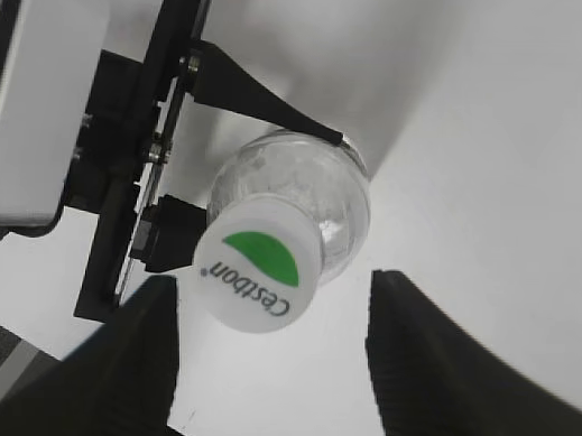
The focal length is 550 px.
between point (148, 257) and the cap near (252, 265) which is further from camera
Point (148, 257)
Is it the case that point (228, 183) lies farther from the camera than point (394, 259)? (yes/no)
No
Does point (158, 177) appear closer to the camera than point (215, 249) in this picture? (yes/no)
No
